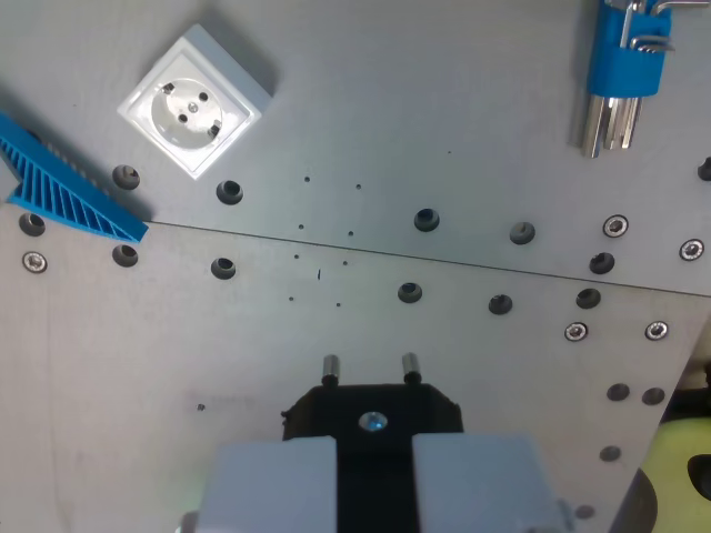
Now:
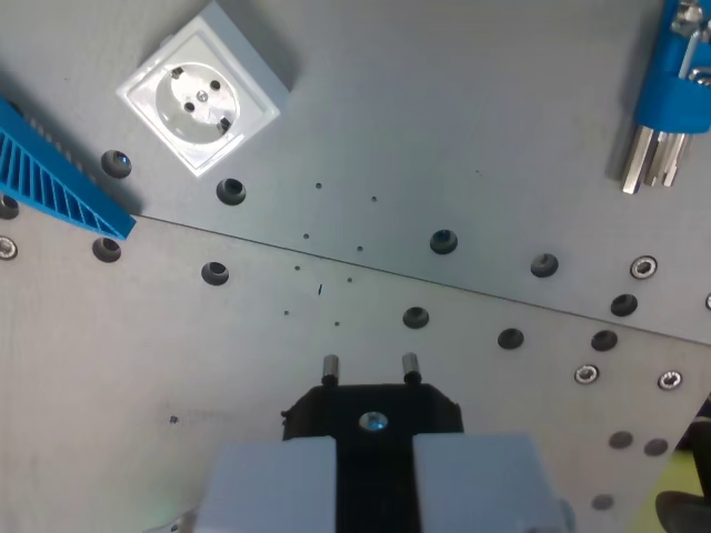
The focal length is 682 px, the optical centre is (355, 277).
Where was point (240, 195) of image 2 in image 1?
[238, 195]
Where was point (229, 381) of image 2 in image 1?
[246, 367]
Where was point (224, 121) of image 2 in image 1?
[214, 127]
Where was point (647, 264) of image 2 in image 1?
[618, 223]
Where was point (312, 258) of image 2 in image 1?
[309, 246]
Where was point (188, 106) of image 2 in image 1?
[181, 117]
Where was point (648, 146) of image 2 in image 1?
[601, 112]
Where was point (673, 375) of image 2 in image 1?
[659, 326]
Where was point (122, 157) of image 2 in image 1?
[131, 170]
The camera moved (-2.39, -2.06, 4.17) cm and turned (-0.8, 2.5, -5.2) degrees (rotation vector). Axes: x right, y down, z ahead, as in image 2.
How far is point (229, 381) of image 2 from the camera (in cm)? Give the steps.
Match in image 1: (246, 367)
Lens distortion: small
With the camera's turn undone = (246, 367) rotated by (0.8, -2.5, 5.2) degrees = (208, 346)
Shift in y = 346 - 381 = -35 px
Pixels from centre = 346 - 277 = 69 px
Depth = (focal length * move down - pixels from centre * move ahead) / shift = (682 * (-2.06) - 69 * 4.17) / (-35) = (-1404.92 - 287.73) / (-35) = -1692.65 / (-35) = 48.4 cm
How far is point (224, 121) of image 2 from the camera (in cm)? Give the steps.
Match in image 1: (214, 127)
Lens distortion: small
With the camera's turn undone = (214, 127) rotated by (0.8, -2.5, 5.2) degrees = (197, 102)
Shift in x = 197 - 224 = -27 px
Pixels from centre = 197 - 355 = -158 px
Depth = (focal length * move right - pixels from centre * move ahead) / shift = (682 * (-2.39) - (-158) * 4.17) / (-27) = (-1629.98 - (-658.86)) / (-27) = -971.12 / (-27) = 36.0 cm
